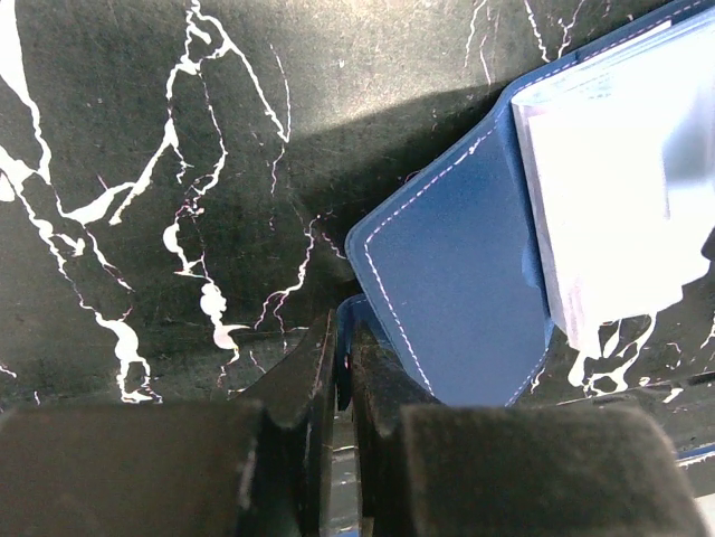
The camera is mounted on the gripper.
the surface at 628,204 depth (from camera) = 135 millimeters
measured distance the surface at 575,74 to the surface at 440,75 = 38 millimeters
depth to the surface at 683,379 = 237 millimeters
the surface at 683,379 distance from the surface at 39,228 = 304 millimeters
